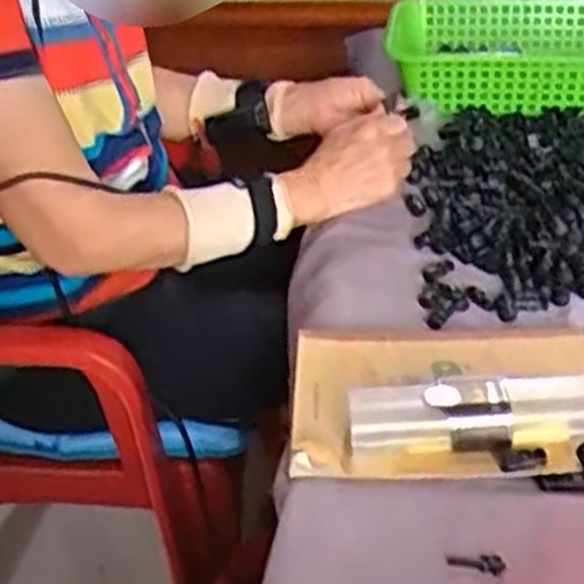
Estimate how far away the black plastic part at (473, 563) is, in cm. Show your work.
Endpoints: (447, 565), (506, 565)
Physical size ~ 3.1 cm
Apparent size = 506 - 447 = 59 px
Focal length ~ 920 px
Distance from the camera = focal length * physical size / apparent size = 920 * 3.1 / 59 = 48.3 cm
